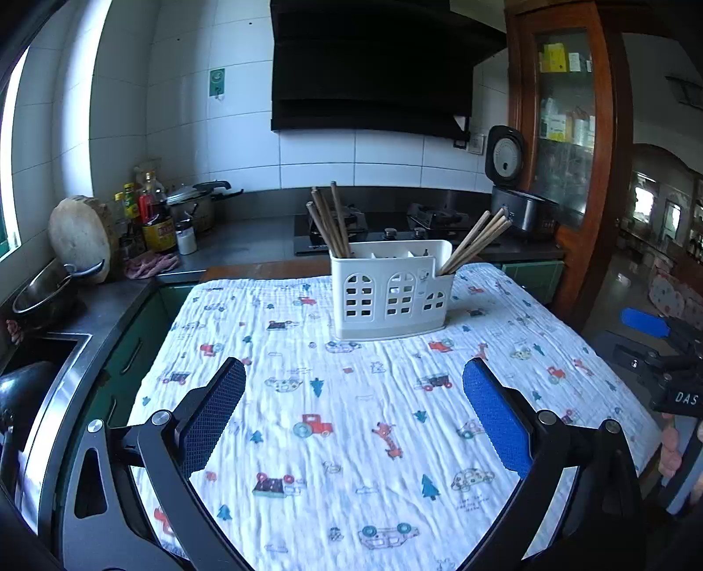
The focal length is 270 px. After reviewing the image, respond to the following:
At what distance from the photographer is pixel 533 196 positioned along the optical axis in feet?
3.33

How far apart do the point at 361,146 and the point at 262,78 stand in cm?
54.8

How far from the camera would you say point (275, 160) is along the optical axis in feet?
3.46

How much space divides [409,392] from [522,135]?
133.6cm

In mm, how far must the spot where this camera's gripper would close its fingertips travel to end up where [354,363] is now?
266

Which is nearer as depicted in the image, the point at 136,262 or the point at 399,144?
the point at 136,262

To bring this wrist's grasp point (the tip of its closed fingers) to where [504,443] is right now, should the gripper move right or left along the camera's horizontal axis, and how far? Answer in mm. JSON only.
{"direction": "right", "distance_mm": 50}

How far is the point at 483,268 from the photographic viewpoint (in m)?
0.68

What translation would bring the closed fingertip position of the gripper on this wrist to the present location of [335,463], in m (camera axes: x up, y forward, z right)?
(-0.157, 0.113, -0.020)

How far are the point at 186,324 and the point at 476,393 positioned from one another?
51.0 centimetres

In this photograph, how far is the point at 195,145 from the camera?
927 millimetres

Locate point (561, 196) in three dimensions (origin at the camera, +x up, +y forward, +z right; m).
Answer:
(0.424, 0.983, 1.003)

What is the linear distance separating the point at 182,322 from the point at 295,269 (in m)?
0.31

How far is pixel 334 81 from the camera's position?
0.85m

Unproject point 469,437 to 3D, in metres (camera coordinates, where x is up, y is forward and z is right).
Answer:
(-0.182, 0.264, 0.137)

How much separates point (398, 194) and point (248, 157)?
70.2cm

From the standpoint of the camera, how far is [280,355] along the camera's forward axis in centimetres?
39.6

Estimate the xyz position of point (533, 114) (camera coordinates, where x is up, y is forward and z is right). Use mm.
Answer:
(866, 958, 914)

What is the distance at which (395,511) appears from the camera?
7.58 inches

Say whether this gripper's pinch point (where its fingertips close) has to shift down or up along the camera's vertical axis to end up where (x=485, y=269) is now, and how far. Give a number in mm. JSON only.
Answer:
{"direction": "up", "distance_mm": 73}

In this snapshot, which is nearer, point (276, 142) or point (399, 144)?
point (276, 142)

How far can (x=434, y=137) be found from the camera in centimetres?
112.3

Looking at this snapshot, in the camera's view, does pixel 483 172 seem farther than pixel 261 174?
Yes

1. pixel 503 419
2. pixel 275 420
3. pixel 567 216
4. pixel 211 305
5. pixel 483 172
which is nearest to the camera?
pixel 503 419

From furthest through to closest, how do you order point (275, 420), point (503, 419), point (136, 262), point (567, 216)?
1. point (567, 216)
2. point (136, 262)
3. point (275, 420)
4. point (503, 419)

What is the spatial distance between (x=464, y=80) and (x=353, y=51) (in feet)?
1.72

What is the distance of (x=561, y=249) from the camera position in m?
0.95
